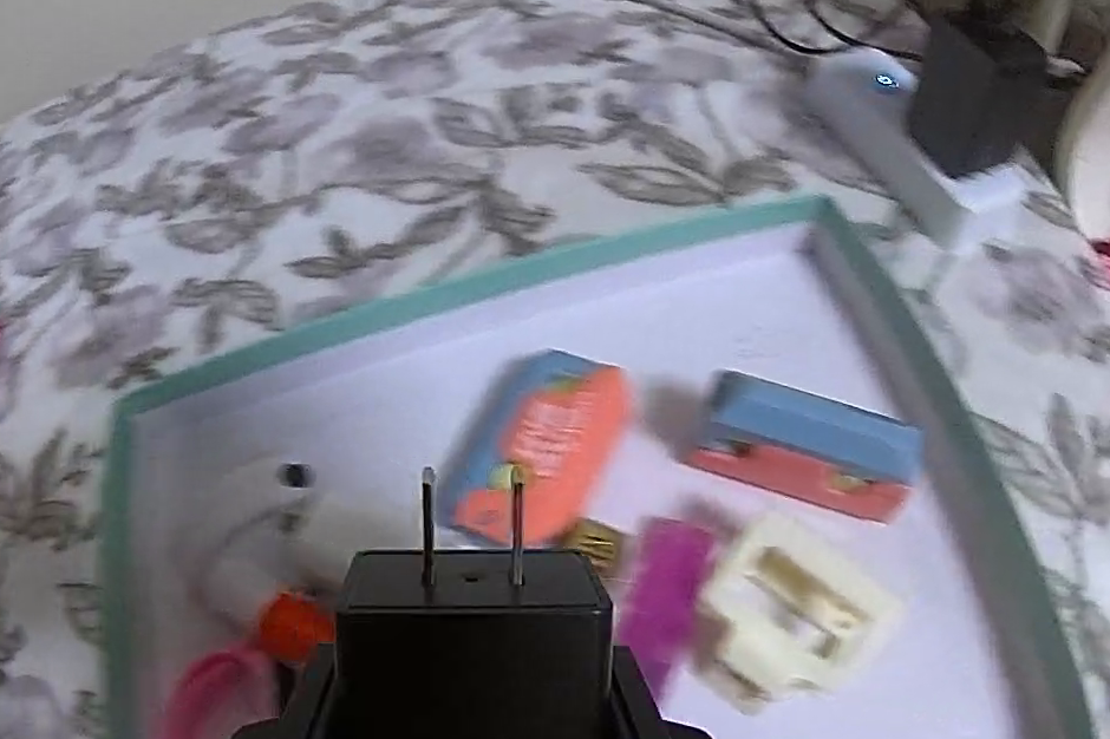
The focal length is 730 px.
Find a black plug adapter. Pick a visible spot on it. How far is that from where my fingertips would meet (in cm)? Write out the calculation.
Where the fingertips would meet: pixel (469, 673), depth ~ 12.9 cm
Black plug adapter: pixel (472, 660), depth ~ 9.5 cm
Ahead = object depth - fingertip depth = 9.5 - 12.9 = -3.4 cm
Right of the fingertips ~ 0.0 cm
Down from the fingertips ~ -1.1 cm
Distance = sqrt(ahead**2 + right**2 + down**2) = sqrt((-3.4)**2 + 0.0**2 + (-1.1)**2) = 3.6 cm
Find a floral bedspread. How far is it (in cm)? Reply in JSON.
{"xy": [315, 159], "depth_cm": 34.8}
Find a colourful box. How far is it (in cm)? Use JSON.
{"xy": [775, 436], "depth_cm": 19.6}
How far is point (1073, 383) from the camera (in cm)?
21.9
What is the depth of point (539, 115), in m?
0.330
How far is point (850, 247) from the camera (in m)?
0.238
